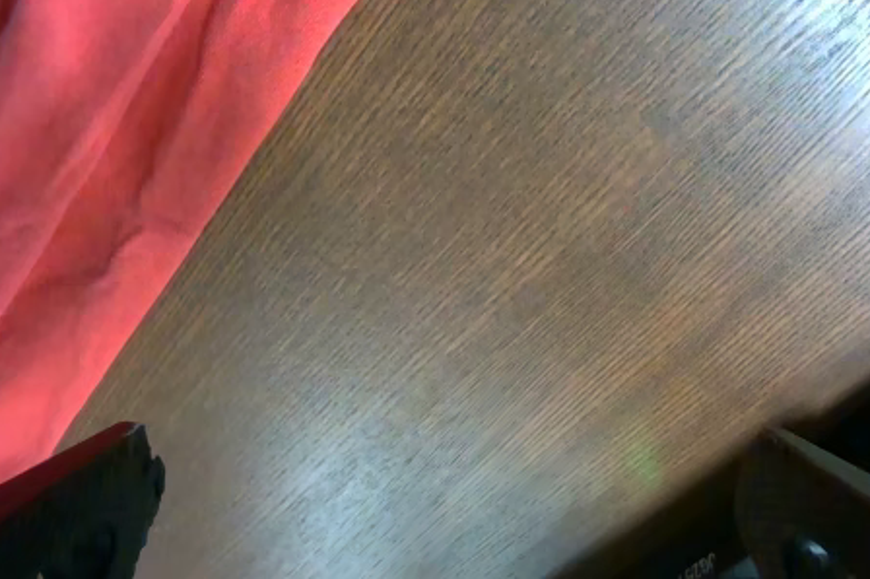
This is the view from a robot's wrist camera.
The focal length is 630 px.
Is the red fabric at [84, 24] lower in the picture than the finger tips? No
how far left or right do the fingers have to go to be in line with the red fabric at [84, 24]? 90 mm left
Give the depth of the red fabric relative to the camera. Approximately 154 mm
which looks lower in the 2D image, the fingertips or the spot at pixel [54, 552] The spot at pixel [54, 552]
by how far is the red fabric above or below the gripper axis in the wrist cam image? 53 mm up
